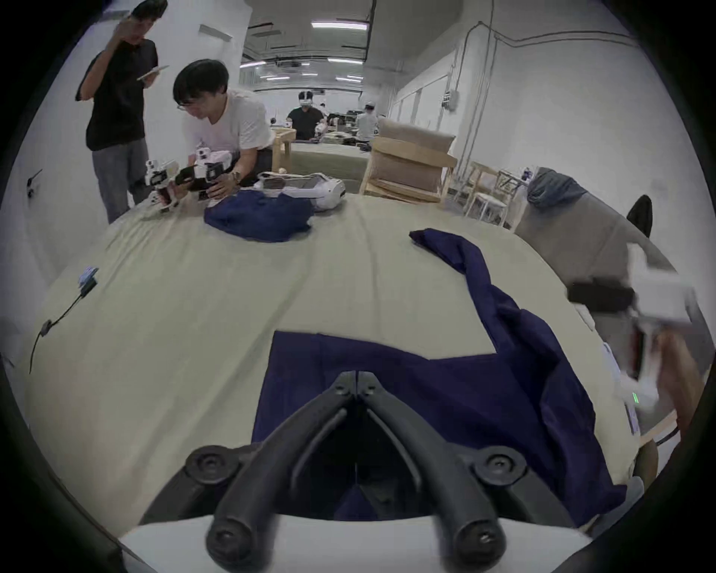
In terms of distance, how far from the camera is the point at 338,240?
493 mm

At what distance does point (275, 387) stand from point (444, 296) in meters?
0.338

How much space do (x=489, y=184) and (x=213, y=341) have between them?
3065mm

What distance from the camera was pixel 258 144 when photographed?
0.739 meters

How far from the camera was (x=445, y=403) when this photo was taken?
0.210 metres

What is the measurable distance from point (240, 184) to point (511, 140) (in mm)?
3507

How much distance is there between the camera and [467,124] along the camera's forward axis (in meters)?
2.408

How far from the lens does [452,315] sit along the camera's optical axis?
14.26 inches

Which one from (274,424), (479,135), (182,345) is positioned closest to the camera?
(274,424)

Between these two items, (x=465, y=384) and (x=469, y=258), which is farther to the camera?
(x=469, y=258)

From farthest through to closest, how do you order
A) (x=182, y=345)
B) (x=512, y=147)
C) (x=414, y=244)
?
(x=512, y=147), (x=414, y=244), (x=182, y=345)

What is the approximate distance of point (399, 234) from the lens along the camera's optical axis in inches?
22.52

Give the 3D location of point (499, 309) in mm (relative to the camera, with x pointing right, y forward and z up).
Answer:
(280, 359, -44)

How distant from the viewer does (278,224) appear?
17.68 inches

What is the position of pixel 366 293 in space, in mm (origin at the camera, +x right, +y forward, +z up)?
(15, 371, -11)

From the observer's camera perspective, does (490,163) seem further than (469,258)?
Yes

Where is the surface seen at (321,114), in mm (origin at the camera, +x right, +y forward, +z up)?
(-514, 2310, 2431)

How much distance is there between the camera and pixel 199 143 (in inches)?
24.81

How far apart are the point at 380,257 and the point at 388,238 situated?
0.336ft

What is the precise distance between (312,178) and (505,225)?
2898mm

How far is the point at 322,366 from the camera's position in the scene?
24.2cm

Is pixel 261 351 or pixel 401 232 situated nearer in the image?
pixel 261 351

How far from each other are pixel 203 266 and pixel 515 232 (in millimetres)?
1283
